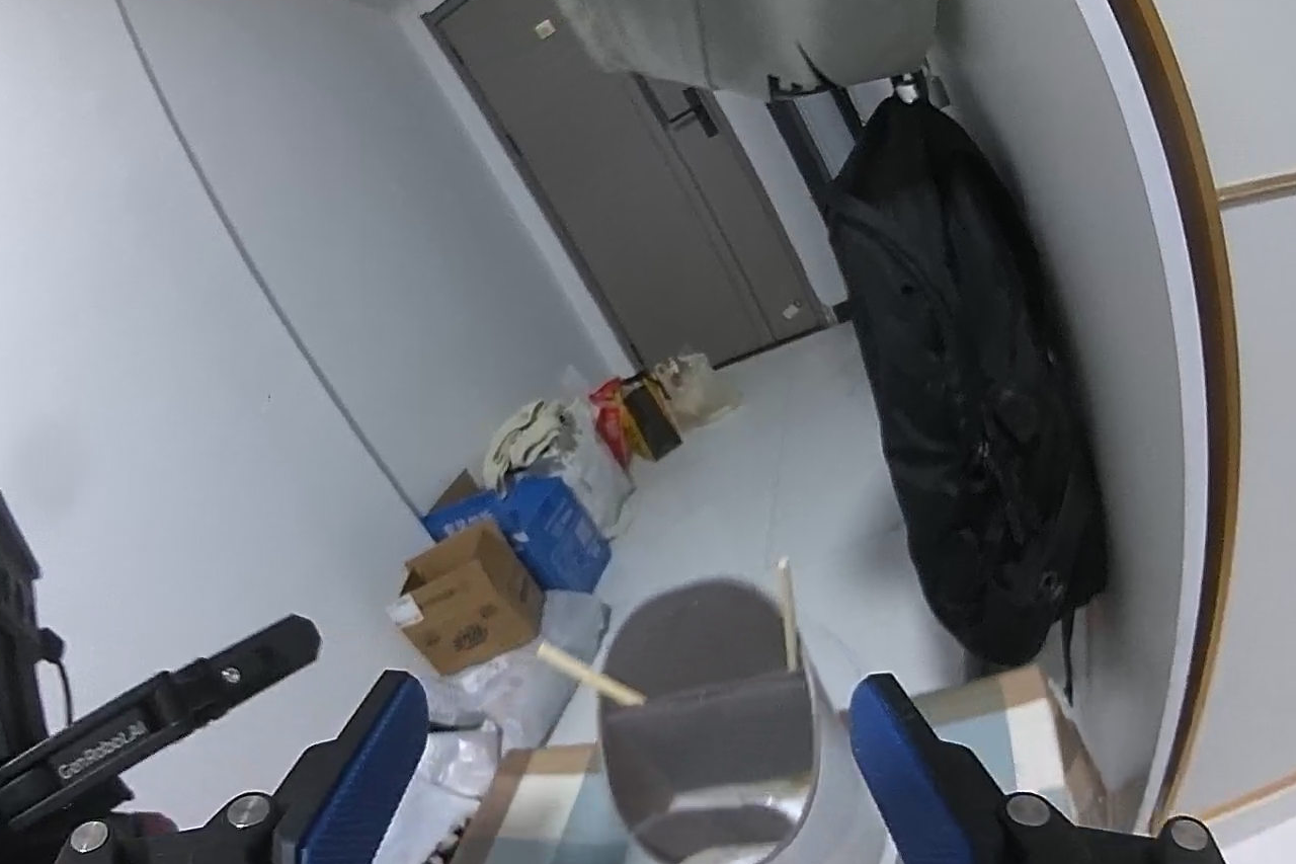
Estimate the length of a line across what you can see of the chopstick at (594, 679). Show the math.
True span ≈ 5.6 cm
Edge pixels: (537, 648), (639, 703)
Apparent span = √((639 − 537)² + (703 − 648)²) = 116 px
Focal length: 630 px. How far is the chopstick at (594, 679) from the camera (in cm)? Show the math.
Distance from the camera = focal length × true span / apparent span = 630 × 5.6 / 116 = 30.4 cm
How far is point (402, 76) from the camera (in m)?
1.85
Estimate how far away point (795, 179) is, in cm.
205.2
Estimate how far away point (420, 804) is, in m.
0.93
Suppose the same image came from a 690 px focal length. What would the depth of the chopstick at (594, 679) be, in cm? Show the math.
Distance from the camera = focal length × true span / apparent span = 690 × 5.6 / 116 = 33.3 cm
